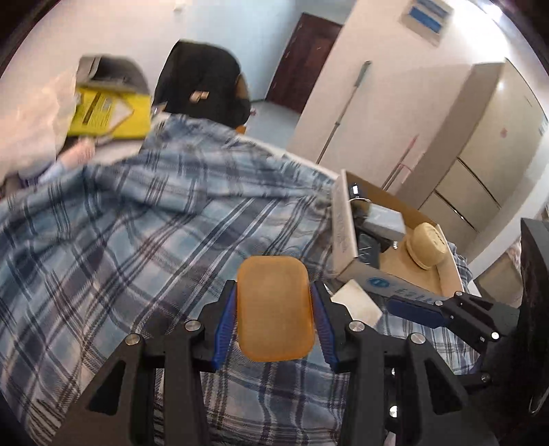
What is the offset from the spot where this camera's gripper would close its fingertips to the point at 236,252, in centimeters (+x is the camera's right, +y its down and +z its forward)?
(-3.4, -1.6, 5.4)

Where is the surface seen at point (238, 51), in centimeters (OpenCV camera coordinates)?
(-46.4, -234.0, 196.5)

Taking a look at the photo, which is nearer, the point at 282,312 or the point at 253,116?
the point at 282,312

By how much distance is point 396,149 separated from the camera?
51.00 inches

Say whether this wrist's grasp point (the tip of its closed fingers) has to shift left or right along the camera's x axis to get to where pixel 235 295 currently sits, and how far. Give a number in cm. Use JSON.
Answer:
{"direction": "left", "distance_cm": 2.1}

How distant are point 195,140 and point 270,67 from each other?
3987 millimetres

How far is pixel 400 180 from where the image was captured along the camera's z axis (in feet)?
4.663

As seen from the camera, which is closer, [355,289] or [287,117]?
[355,289]

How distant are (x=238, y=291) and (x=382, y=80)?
1.615m

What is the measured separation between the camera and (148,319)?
12.0 cm

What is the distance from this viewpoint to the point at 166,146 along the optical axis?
0.254 meters

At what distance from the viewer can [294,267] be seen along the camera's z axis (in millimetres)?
122

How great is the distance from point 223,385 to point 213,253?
0.111 m

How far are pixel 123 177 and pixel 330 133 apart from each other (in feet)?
4.973

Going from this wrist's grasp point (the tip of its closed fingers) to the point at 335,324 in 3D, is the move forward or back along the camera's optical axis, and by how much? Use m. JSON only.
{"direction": "back", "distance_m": 0.049}

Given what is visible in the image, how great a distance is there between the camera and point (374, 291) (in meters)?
0.212

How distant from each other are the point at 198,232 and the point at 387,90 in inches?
61.88

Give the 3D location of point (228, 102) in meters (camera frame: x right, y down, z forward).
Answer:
(-0.285, -0.794, 1.103)

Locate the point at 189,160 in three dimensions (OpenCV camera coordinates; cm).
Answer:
(-10.9, -9.1, 24.3)

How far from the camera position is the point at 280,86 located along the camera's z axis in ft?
11.365

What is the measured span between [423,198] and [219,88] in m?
1.403

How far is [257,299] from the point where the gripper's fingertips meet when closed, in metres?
0.022

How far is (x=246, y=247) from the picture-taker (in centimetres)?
19.4

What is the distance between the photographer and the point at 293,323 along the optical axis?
0.108 m

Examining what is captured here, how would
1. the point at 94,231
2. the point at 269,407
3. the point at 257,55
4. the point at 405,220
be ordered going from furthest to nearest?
the point at 257,55 → the point at 405,220 → the point at 94,231 → the point at 269,407

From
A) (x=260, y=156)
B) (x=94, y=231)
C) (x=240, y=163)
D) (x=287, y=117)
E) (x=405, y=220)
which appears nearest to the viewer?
(x=94, y=231)

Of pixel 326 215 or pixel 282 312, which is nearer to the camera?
pixel 282 312
